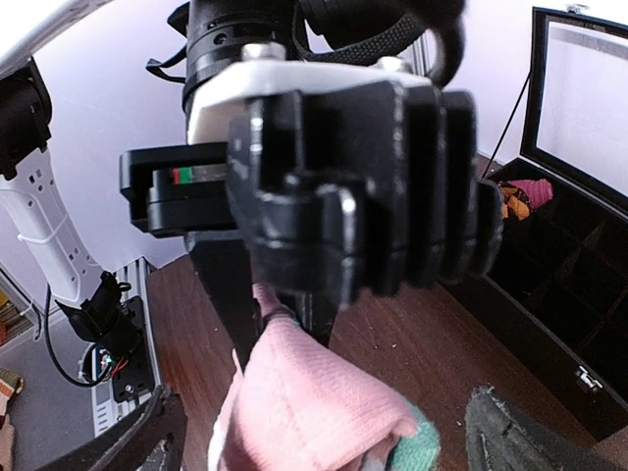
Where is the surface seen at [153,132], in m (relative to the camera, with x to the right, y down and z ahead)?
(-0.289, -0.175, 0.517)

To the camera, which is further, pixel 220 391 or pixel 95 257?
pixel 95 257

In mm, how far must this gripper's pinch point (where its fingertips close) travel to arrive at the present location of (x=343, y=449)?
22

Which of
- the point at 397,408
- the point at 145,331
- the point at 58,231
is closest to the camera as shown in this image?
the point at 397,408

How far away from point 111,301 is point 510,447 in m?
0.451

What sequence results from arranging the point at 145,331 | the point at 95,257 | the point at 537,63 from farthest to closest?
1. the point at 95,257
2. the point at 145,331
3. the point at 537,63

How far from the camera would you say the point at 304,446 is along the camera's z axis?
0.242 feet

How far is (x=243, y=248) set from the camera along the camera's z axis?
0.100 meters

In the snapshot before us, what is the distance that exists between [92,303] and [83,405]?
0.191 metres

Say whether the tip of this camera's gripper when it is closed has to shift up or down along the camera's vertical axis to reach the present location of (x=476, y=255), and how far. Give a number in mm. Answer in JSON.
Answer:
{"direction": "up", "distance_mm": 52}

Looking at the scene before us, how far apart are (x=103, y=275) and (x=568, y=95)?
2.261ft

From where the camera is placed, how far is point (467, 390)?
0.307 meters

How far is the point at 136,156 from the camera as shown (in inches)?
3.68

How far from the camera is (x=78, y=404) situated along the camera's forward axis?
0.370 meters

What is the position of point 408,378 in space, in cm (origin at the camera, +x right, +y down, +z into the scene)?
(10.0, 16.1, 33.6)

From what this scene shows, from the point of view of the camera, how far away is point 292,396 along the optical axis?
0.284 feet

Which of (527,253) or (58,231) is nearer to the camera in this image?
(58,231)

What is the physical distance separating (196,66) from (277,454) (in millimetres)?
143

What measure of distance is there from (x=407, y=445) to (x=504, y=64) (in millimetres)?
637

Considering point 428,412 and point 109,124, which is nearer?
point 428,412

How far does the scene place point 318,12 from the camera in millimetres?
119

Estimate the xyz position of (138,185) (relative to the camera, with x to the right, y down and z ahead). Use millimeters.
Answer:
(-59, -15, 97)

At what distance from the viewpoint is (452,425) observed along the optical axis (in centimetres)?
28.3

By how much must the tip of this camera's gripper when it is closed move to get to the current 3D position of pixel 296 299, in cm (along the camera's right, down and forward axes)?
(-1.0, -3.0, 2.7)

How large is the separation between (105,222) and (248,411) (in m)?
0.610

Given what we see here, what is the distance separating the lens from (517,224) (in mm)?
398

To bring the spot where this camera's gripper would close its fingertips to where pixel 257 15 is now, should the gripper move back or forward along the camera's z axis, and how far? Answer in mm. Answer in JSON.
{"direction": "forward", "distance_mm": 26}
